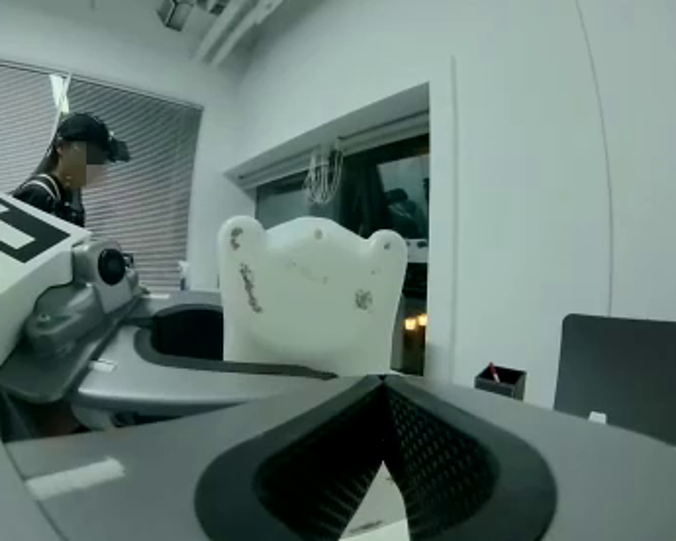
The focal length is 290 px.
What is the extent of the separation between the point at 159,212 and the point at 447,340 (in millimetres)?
2197

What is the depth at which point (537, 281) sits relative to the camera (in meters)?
0.72

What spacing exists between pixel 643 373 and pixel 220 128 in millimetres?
2772

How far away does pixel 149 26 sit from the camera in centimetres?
167.2

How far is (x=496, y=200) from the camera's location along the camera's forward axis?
2.592ft

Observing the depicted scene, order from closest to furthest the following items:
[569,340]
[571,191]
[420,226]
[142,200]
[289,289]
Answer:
[289,289], [569,340], [571,191], [420,226], [142,200]

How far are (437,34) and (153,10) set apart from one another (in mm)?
2293

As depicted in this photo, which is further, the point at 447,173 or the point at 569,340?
the point at 447,173

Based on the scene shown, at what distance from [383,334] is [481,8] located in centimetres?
121.9

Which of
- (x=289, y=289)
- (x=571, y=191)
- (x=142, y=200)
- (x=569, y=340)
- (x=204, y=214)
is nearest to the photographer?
(x=289, y=289)

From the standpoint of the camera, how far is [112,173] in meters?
1.86

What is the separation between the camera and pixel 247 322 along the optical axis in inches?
4.90

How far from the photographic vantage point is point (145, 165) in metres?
1.99

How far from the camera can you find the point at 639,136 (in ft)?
1.53

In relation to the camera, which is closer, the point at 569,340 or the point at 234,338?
the point at 234,338

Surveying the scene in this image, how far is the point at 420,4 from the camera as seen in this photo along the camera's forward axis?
90.9 cm

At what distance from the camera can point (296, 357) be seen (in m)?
0.13

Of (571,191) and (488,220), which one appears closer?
(571,191)

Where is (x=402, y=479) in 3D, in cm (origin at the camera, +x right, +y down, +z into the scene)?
(2.1, 7.7, 9.9)

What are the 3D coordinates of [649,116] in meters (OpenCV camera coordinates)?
(0.784, -0.364, 0.436)

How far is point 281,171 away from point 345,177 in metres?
0.58

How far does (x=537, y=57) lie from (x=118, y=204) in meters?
2.58

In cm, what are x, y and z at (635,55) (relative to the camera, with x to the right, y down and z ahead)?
(79.0, -55.3, 41.9)
